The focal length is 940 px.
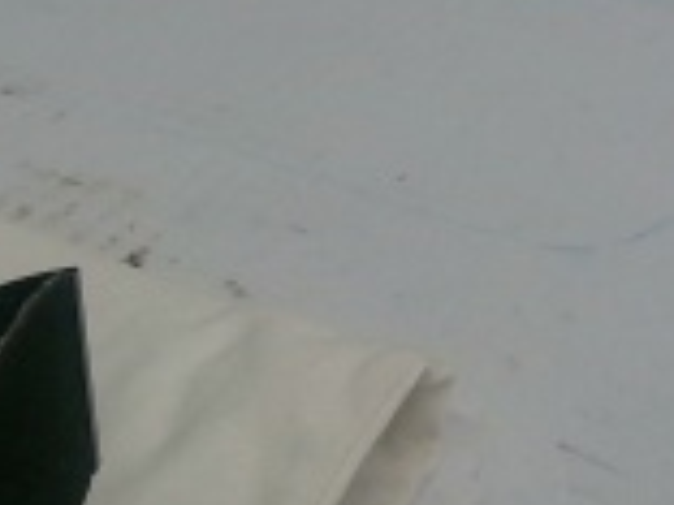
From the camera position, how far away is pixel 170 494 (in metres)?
0.18

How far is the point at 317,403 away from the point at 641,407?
0.07m

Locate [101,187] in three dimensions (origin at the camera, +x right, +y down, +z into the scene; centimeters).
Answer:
(-7.1, -1.9, 28.6)

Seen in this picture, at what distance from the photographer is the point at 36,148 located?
0.31 metres

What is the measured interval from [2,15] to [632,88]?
0.26 meters

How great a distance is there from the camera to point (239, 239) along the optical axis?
0.855 ft

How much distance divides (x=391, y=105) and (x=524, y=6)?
0.323ft

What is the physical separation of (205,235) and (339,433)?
89mm

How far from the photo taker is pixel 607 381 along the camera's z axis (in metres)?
0.21

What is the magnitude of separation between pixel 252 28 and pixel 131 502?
24.2cm

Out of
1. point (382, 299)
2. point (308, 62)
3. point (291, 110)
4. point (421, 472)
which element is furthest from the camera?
point (308, 62)

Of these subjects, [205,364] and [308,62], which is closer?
[205,364]

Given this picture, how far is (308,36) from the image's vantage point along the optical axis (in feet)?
1.22

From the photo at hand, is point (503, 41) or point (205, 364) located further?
point (503, 41)

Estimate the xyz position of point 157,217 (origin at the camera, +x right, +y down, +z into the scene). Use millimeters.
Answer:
(-52, -9, 271)

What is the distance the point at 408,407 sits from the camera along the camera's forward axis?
0.20 meters

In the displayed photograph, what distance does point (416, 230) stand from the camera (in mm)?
261

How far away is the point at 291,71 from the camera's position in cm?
34.7

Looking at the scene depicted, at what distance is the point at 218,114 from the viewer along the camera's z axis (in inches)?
12.63

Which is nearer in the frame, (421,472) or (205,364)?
(421,472)

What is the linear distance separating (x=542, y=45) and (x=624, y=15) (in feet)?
0.14

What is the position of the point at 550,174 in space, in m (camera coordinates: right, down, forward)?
(0.063, -0.023, 0.282)

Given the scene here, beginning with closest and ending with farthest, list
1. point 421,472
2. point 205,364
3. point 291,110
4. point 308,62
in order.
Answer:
1. point 421,472
2. point 205,364
3. point 291,110
4. point 308,62
